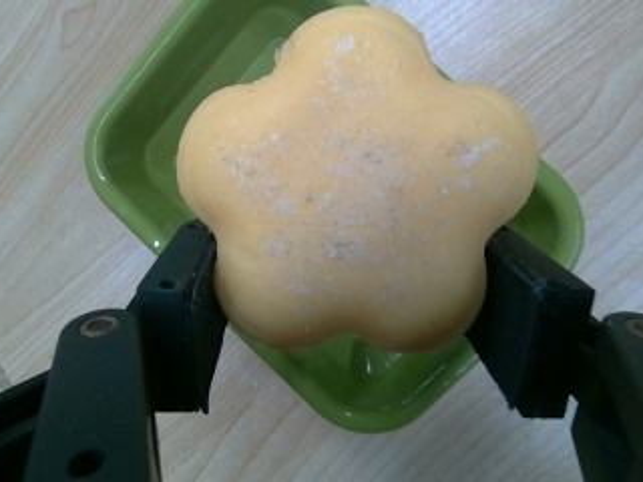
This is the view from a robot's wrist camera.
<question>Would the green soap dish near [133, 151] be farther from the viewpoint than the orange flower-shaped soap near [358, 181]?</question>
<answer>Yep</answer>
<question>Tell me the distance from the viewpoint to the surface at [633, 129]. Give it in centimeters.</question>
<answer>14.6 cm</answer>
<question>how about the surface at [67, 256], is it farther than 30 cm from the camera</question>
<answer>Nope</answer>
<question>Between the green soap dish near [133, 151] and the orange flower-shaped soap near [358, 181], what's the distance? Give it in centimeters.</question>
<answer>9.5 cm</answer>
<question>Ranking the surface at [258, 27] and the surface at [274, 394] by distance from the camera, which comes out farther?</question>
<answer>The surface at [274, 394]</answer>
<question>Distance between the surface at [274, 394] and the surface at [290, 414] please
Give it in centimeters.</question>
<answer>1.0 cm</answer>
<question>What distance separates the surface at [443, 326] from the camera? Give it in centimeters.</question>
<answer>7.6 cm</answer>
